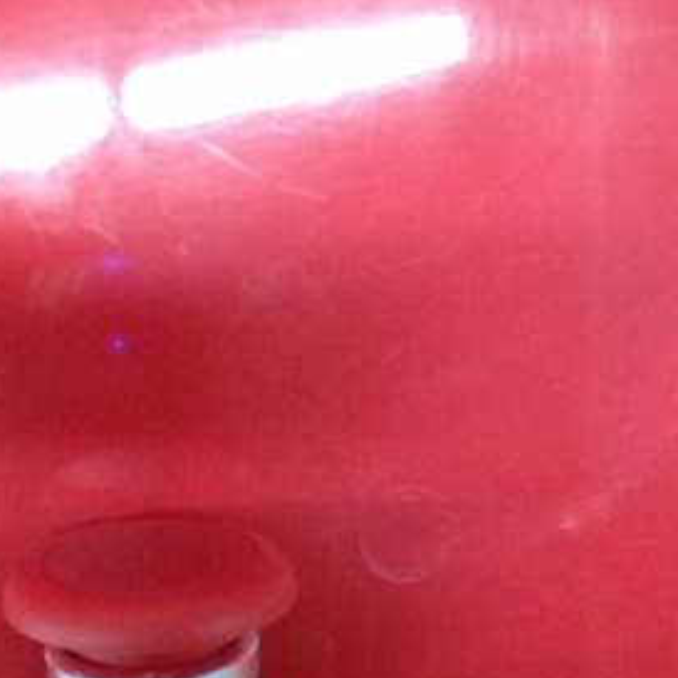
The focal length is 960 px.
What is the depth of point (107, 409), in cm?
14.5
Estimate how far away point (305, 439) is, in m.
0.149
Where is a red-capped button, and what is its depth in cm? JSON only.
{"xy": [164, 590], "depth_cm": 12.4}
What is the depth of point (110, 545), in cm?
13.6
